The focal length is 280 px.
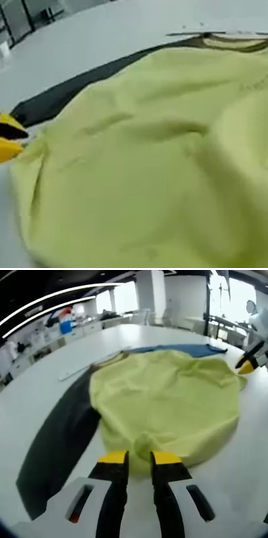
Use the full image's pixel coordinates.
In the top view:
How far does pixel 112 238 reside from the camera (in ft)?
0.62

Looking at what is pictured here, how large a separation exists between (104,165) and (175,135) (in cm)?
6.9

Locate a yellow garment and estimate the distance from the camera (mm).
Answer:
[167,175], 212 mm

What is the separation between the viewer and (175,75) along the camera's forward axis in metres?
0.34

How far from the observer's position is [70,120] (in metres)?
0.35

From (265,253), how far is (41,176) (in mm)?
240

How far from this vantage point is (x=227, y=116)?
189 millimetres

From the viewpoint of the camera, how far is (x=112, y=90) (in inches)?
14.28

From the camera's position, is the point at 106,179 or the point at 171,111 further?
the point at 171,111

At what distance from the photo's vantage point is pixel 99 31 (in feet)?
2.52

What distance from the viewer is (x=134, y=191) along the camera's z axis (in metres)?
0.21

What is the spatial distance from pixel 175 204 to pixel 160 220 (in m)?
0.01

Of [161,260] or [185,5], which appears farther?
[185,5]

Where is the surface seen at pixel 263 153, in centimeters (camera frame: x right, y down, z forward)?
(8.1, 1.2, 16.4)

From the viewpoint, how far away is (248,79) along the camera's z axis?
0.27 meters

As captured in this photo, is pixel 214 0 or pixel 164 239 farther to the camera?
pixel 214 0

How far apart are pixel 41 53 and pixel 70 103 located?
23.69 inches

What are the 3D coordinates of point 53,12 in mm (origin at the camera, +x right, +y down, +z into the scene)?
(-1884, -2470, 5332)
